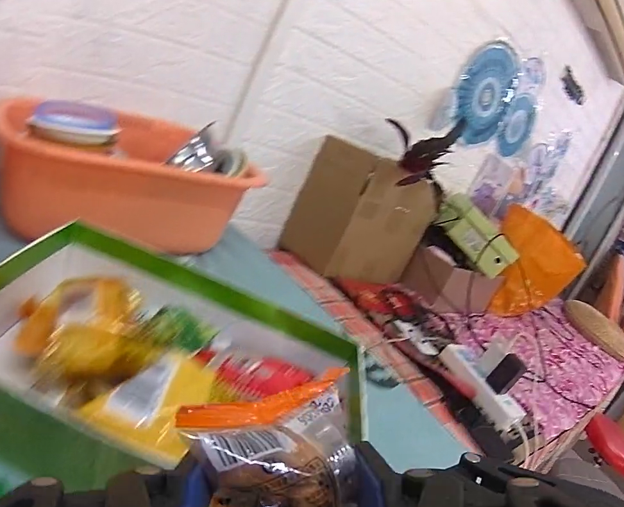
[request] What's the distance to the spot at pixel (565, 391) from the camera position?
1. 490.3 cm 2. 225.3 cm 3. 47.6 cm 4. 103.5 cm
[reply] 4
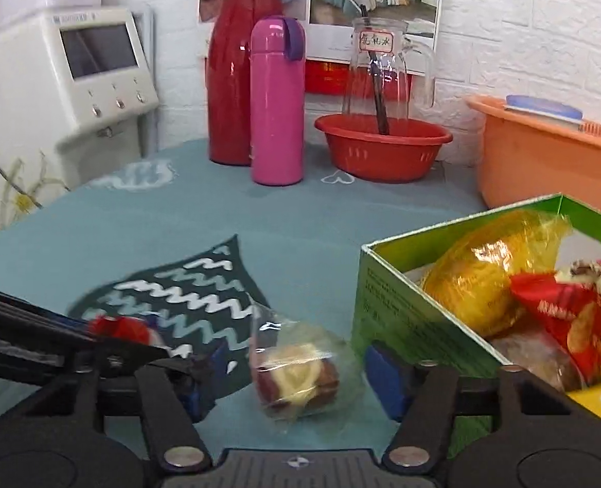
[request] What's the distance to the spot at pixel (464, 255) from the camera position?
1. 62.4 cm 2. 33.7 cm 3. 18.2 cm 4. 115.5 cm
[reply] 3
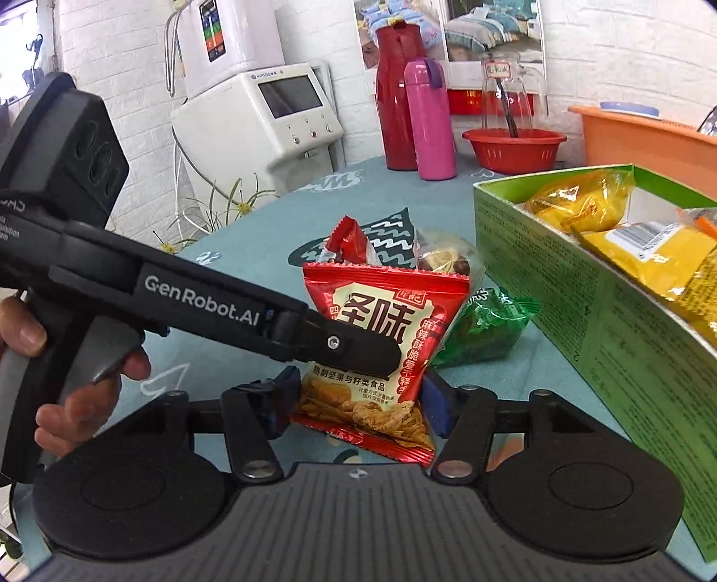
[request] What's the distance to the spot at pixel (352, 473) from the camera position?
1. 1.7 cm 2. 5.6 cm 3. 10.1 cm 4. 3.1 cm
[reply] 2
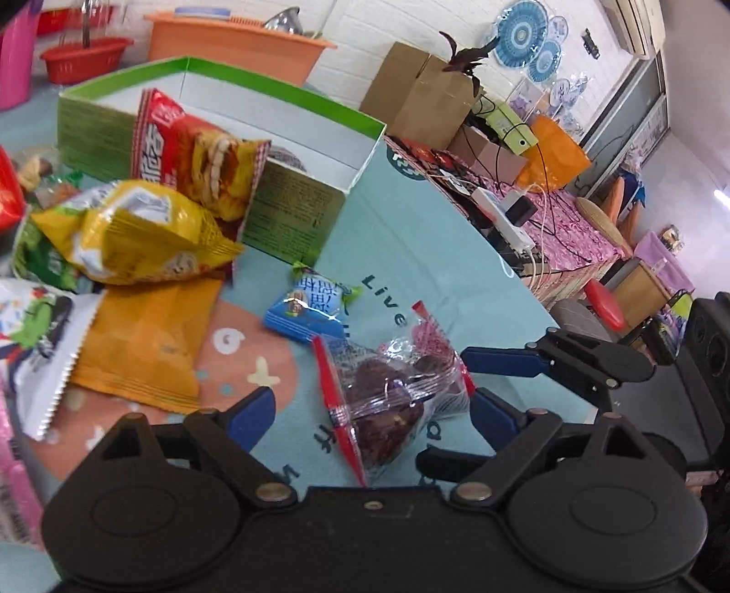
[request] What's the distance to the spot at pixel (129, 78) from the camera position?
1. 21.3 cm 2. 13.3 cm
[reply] 1
